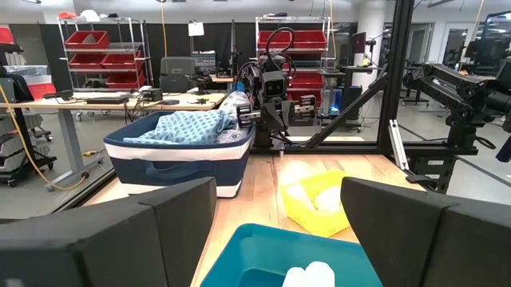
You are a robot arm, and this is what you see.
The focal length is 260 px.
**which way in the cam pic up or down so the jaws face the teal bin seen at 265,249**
down

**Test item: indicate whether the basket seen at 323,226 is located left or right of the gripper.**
right

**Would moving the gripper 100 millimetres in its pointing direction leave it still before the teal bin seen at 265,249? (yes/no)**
yes

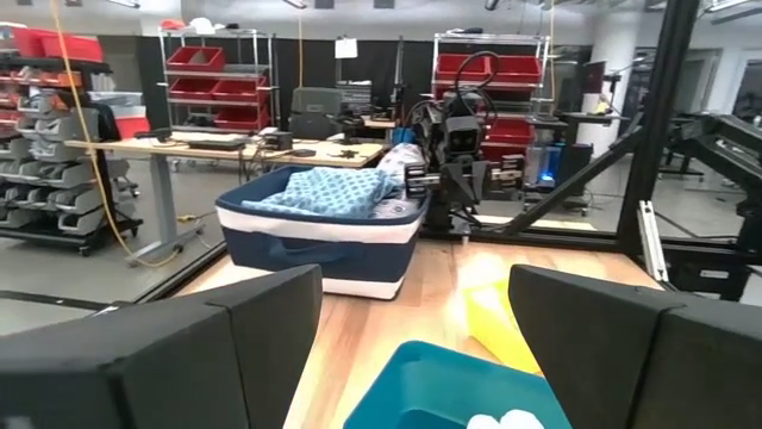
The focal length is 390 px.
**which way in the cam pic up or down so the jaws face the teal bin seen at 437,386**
down

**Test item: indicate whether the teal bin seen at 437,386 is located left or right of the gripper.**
right

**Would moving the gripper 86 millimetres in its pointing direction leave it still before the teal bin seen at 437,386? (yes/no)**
yes

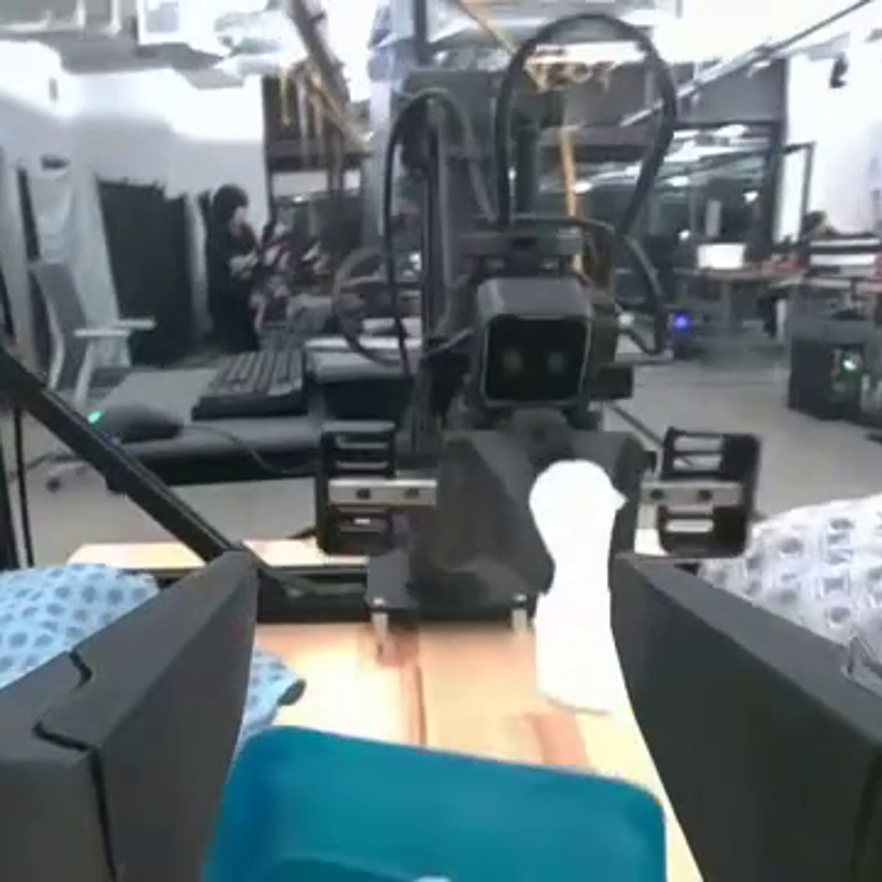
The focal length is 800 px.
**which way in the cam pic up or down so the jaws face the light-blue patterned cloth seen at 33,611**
down

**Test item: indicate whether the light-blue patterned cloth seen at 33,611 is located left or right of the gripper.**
left

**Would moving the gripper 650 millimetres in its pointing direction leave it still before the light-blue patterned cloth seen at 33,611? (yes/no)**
no

